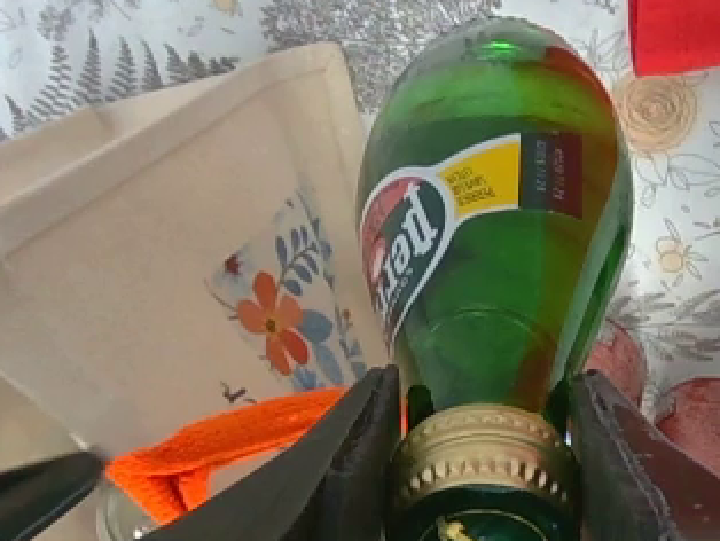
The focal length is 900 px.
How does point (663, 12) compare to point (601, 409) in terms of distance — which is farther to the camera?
point (663, 12)

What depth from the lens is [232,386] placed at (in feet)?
1.023

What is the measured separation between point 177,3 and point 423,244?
336mm

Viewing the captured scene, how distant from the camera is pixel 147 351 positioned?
28.2 centimetres

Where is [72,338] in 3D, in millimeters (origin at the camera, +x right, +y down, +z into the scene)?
(-76, 18, 255)

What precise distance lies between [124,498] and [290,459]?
333 mm

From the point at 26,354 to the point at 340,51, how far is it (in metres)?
0.245

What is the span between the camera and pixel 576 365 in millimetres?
157

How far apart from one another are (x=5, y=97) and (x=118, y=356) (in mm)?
300

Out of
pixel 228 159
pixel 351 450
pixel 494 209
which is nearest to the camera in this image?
pixel 351 450

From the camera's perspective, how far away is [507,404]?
13.7 centimetres

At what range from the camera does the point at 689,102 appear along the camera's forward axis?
384 millimetres

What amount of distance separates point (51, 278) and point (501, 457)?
17.0 centimetres

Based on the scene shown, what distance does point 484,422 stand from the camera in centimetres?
12.9

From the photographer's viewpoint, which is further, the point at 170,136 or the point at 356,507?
the point at 170,136

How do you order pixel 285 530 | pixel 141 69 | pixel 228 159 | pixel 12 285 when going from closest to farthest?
pixel 285 530, pixel 12 285, pixel 228 159, pixel 141 69

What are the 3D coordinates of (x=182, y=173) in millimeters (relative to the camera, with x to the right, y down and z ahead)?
(-61, -34, 328)

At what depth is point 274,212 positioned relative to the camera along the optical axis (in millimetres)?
376

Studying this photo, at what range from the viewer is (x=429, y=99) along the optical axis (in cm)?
19.6

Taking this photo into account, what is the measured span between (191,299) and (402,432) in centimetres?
18.3

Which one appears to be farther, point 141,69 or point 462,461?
point 141,69

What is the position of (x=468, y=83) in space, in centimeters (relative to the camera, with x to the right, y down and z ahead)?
(2.4, -4.0, 19.2)

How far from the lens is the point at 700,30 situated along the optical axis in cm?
36.1
